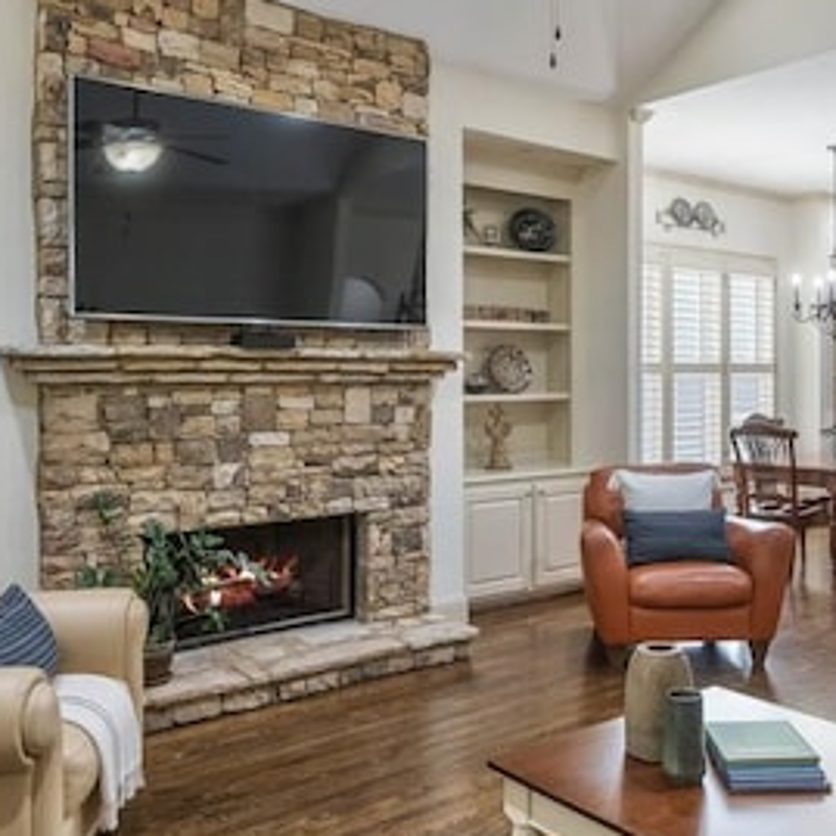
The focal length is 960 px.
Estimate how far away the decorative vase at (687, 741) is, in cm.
220.5
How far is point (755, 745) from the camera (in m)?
2.268
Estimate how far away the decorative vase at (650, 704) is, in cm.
232.6
